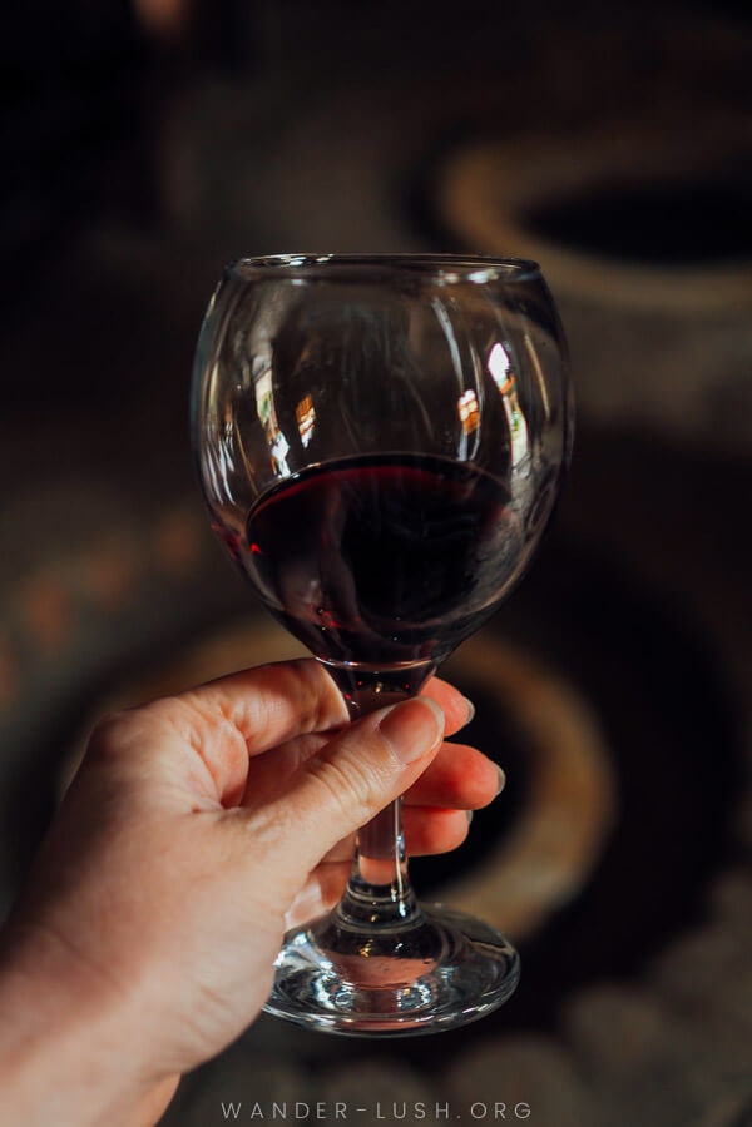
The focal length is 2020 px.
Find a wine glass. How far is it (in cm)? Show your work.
Location: (380, 542)
Edges: (374, 254), (392, 1031)
Size in pixels = sqrt((392 - 374)^2 + (1031 - 254)^2) = 777 px
Real size: about 15.7 cm
Distance = focal length * real size / size in pixels = 2020 * 15.7 / 777 = 40.8 cm
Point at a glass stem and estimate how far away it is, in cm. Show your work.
Location: (377, 838)
Edges: (377, 678), (382, 933)
Size in pixels = sqrt((382 - 377)^2 + (933 - 678)^2) = 255 px
Real size: about 5.7 cm
Distance = focal length * real size / size in pixels = 2020 * 5.7 / 255 = 45.2 cm
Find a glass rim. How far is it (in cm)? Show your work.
Location: (387, 264)
Edges: (224, 267), (538, 267)
Size in pixels = 538 - 224 = 314 px
Real size: about 6.4 cm
Distance = focal length * real size / size in pixels = 2020 * 6.4 / 314 = 41.2 cm
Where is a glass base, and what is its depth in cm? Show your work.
Location: (392, 976)
Edges: (275, 986), (518, 966)
Size in pixels = sqrt((518 - 275)^2 + (986 - 966)^2) = 244 px
Real size: about 5.4 cm
Distance = focal length * real size / size in pixels = 2020 * 5.4 / 244 = 44.7 cm
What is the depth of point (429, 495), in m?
0.400
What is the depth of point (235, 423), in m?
0.412
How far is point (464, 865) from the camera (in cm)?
54.7
